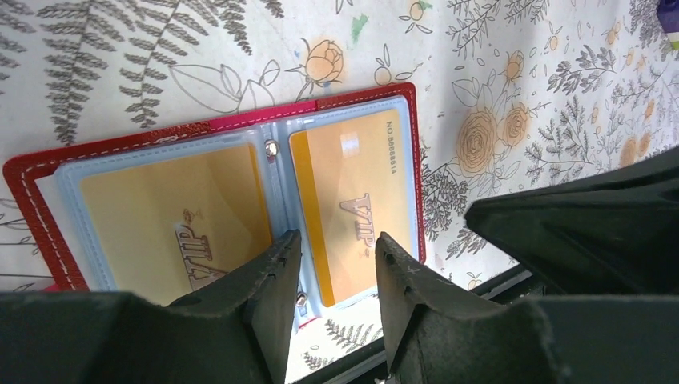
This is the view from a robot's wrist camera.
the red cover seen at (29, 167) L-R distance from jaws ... 9 cm to the left.
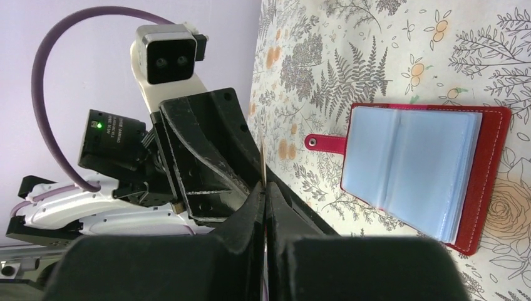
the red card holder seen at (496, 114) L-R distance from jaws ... 15 cm to the right.
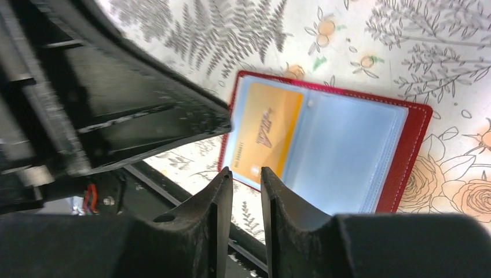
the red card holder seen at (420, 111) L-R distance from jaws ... 11 cm to the right.
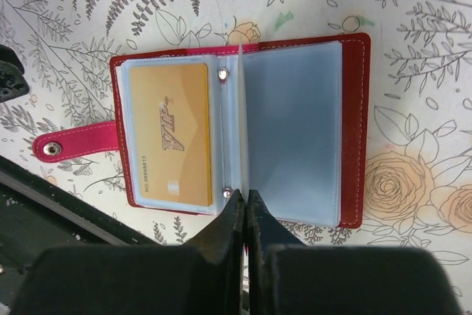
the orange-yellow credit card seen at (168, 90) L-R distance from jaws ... 5 cm to the left.
